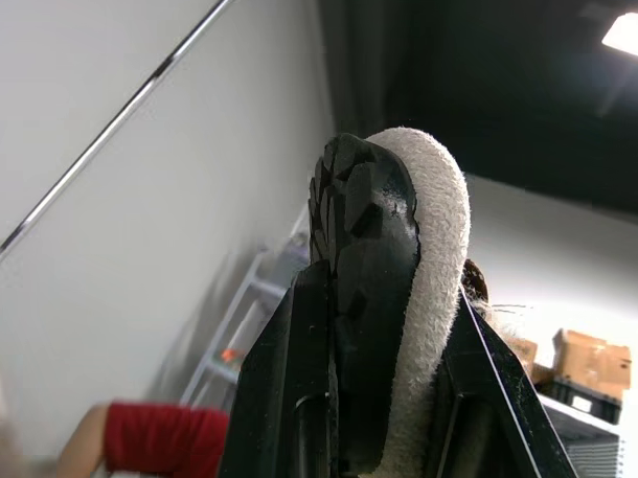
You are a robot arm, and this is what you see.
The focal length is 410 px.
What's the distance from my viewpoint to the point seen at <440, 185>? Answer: It's roughly 6.8 cm from the lens.
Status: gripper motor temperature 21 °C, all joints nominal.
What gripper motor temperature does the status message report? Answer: The reported gripper motor temperature is 21 °C.
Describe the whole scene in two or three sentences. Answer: A black gripper holds an item with a black, chunky-treaded surface and a fuzzy, light-coloured edge. Behind it are a pale wall, a ladder-like metal frame and some brown cardboard boxes, all seen at a tilt. Part of a person's arm in a red sleeve shows at the lower left.
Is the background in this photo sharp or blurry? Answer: Blurry
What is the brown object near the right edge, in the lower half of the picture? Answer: It is a cardboard box.
